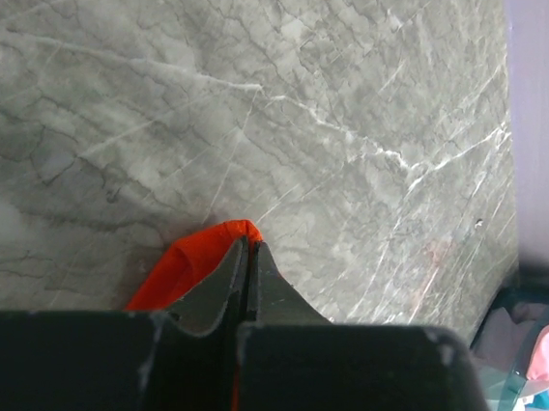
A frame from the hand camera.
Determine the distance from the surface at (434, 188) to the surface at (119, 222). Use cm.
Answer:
26.0 centimeters
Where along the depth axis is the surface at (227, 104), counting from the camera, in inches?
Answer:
5.9 inches
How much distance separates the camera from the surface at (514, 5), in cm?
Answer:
29.5 centimeters
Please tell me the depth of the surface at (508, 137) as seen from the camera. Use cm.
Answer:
40.2 centimeters
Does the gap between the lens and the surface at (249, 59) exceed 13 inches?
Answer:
No
